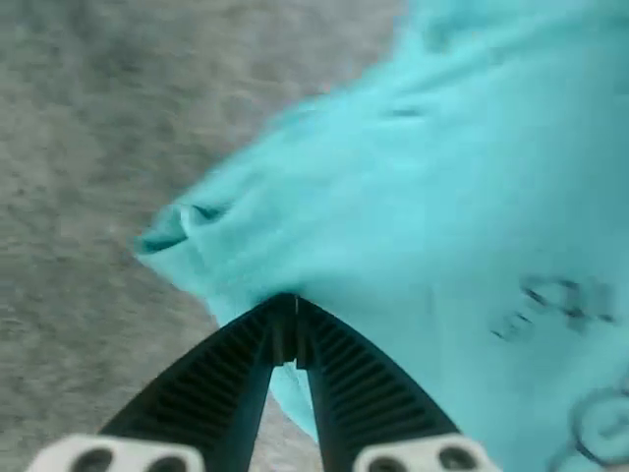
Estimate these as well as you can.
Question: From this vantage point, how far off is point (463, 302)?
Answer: The range from the camera to point (463, 302) is 14.5 centimetres.

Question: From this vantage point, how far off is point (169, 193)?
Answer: The range from the camera to point (169, 193) is 13.5 centimetres.

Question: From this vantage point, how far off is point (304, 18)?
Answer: The range from the camera to point (304, 18) is 11.2 centimetres.

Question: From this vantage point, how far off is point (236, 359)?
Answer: The range from the camera to point (236, 359) is 10.3 centimetres.

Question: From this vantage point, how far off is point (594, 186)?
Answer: The range from the camera to point (594, 186) is 12.9 centimetres.

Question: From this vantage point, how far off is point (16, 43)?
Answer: The range from the camera to point (16, 43) is 11.7 centimetres.

